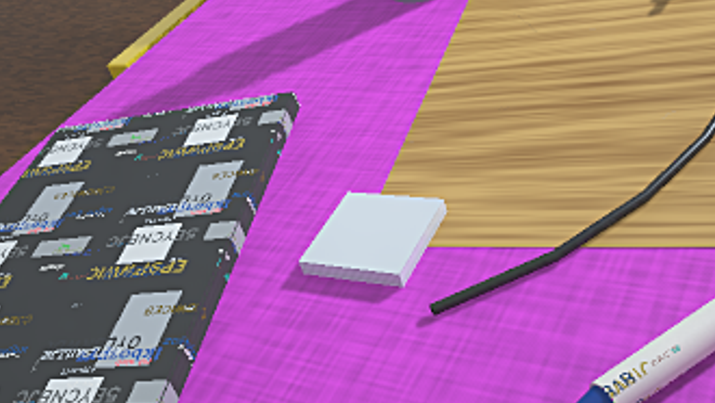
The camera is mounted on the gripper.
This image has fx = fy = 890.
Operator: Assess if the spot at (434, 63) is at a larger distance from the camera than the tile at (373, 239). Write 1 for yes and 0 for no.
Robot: 1
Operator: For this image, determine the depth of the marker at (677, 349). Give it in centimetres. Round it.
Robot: Close to 27 centimetres.
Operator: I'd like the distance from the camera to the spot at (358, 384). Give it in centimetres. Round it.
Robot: Around 30 centimetres.
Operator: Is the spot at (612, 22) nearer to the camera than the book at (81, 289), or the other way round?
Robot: Pretty sure it's the book at (81, 289).
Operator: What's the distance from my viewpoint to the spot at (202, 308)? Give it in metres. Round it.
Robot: Approximately 0.35 metres.
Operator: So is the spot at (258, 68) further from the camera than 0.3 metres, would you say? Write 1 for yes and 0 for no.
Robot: 1
